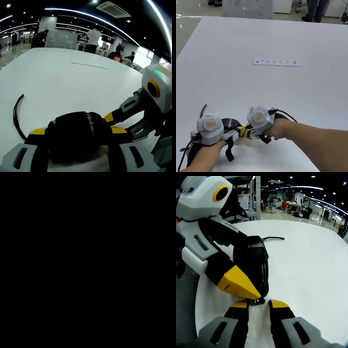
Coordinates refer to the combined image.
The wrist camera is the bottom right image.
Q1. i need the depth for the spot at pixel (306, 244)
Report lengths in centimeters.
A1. 25

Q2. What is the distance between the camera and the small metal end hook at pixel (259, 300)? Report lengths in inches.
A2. 4

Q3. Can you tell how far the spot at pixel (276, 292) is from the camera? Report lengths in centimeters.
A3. 13

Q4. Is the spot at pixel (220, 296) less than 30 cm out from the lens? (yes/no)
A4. yes

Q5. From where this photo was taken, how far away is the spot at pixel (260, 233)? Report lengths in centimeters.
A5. 29

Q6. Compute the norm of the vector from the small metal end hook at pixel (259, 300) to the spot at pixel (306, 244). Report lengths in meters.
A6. 0.26

